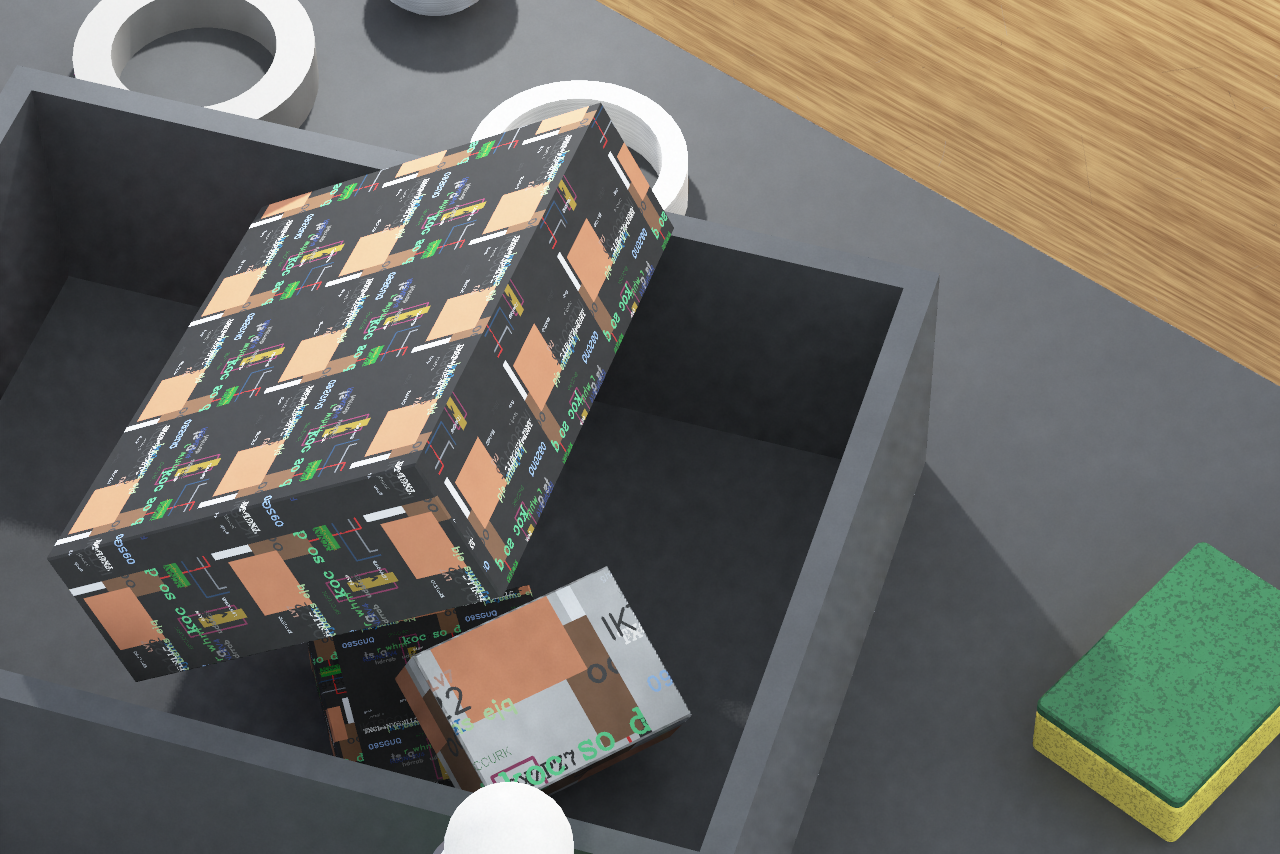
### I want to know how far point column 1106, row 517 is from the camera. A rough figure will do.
I'd estimate 1.5 m.

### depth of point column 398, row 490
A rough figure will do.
Depth: 1.3 m.

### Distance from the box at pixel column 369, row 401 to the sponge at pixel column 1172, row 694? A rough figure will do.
I'd say 0.3 m.

